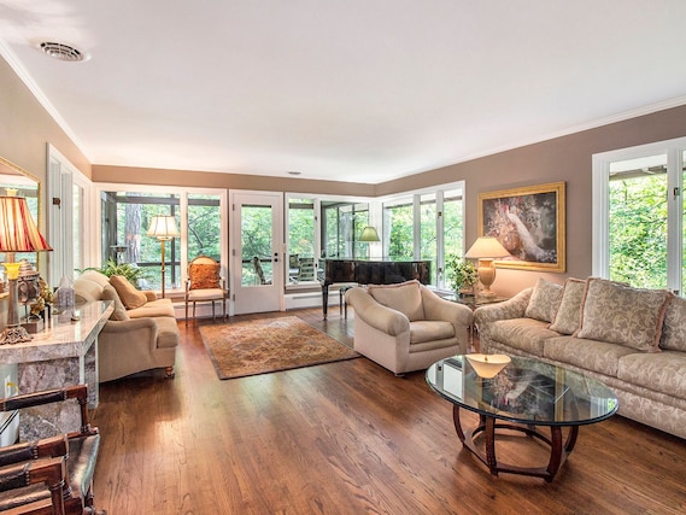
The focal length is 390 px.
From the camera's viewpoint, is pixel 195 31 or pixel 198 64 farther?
pixel 198 64

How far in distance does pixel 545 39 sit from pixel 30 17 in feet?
9.83

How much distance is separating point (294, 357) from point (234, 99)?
2.68 metres

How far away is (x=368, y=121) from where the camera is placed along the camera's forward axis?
3974 millimetres

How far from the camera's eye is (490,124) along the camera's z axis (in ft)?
13.4

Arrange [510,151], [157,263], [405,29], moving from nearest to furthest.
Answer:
[405,29] → [510,151] → [157,263]

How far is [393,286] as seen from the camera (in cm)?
434

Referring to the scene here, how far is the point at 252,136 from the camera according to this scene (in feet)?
14.9

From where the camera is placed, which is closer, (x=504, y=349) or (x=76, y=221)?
(x=504, y=349)

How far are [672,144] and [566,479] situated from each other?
3.11 m

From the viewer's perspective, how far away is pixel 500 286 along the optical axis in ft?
16.7

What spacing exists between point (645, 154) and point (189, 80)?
4.11m

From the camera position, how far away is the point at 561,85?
10.1 ft

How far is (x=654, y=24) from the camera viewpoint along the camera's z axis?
2226 millimetres

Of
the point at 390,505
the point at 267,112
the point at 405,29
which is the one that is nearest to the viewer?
the point at 390,505

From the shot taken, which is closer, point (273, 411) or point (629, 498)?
point (629, 498)

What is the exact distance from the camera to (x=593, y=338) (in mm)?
3164

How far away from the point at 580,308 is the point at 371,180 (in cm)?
492

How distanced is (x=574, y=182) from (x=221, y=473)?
431 centimetres

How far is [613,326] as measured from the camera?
3.08 meters

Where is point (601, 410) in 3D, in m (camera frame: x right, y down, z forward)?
(1.36, 0.81, 2.02)

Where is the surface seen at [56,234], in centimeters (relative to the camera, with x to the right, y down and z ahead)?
(-276, -22, 374)

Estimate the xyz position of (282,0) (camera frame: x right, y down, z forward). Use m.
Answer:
(-0.31, -1.32, 1.99)
